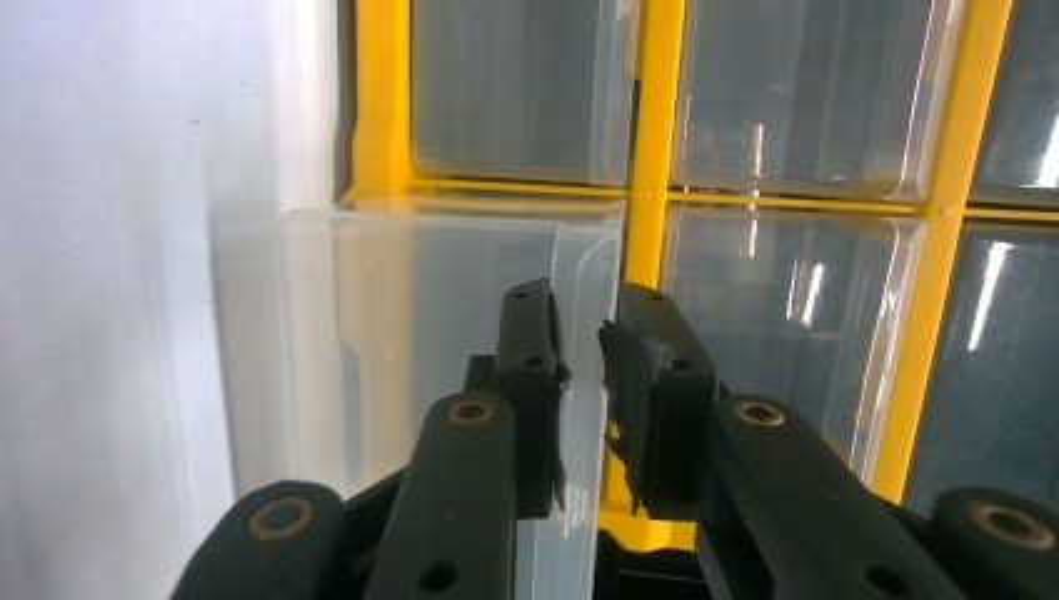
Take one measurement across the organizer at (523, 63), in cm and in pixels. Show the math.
Actual span ≈ 7.9 cm
Edges: (413, 92), (630, 92)
Span in the image = 630 − 413 = 217 px
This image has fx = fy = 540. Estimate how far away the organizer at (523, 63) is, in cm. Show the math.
Depth = focal length × actual span / span in the image = 540 × 7.9 / 217 = 19.7 cm
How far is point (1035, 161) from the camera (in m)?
0.181
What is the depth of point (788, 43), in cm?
17.9
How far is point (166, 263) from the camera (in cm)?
12.6
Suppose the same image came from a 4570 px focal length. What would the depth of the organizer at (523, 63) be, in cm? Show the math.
Depth = focal length × actual span / span in the image = 4570 × 7.9 / 217 = 166.4 cm
